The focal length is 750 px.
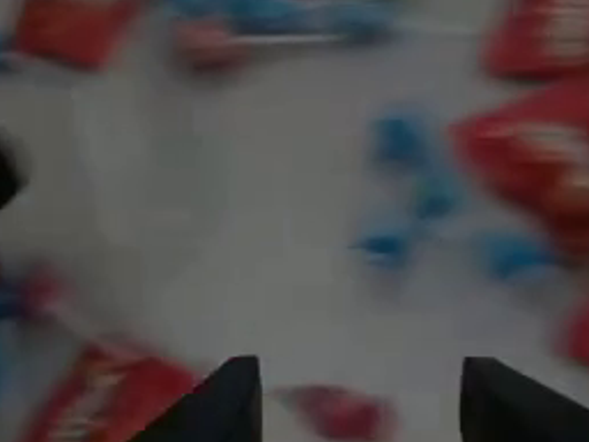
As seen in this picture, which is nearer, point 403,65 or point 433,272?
point 433,272

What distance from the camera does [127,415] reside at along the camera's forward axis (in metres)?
0.308

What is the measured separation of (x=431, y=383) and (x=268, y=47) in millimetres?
204

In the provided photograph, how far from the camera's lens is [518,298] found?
31.4 cm

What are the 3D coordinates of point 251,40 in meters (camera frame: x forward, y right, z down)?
(0.403, -0.023, -0.095)

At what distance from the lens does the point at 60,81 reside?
0.428 meters

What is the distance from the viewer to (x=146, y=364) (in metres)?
0.321

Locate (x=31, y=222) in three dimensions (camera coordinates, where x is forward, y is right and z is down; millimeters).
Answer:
(383, -135, 1)

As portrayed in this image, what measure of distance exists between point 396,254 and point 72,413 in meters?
0.157

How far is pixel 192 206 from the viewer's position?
37.0cm

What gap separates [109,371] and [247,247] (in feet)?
0.276

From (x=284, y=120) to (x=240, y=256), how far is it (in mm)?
79

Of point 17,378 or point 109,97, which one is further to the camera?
point 109,97

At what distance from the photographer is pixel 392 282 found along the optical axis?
330mm

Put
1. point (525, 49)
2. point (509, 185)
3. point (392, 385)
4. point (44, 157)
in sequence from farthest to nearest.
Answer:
point (44, 157) > point (525, 49) > point (509, 185) > point (392, 385)

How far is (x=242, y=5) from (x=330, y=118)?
8.3cm

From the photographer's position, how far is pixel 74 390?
1.073 feet

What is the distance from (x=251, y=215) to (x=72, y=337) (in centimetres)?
10.1

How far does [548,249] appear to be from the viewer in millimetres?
307

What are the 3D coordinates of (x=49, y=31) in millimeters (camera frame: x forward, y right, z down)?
(430, -139, -107)

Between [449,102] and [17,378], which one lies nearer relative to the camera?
[17,378]

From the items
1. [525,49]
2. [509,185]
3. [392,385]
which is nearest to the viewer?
[392,385]

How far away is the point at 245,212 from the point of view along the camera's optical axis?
14.26 inches
